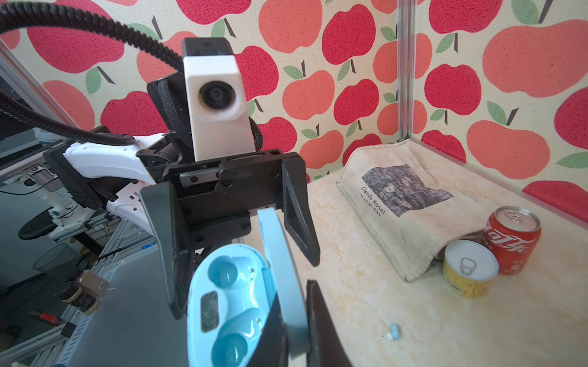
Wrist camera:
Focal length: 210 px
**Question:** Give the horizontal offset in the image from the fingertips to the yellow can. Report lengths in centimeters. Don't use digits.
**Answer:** thirty centimetres to the right

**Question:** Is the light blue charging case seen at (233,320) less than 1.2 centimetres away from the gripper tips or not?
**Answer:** no

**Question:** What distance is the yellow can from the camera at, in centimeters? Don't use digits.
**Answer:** thirty-six centimetres

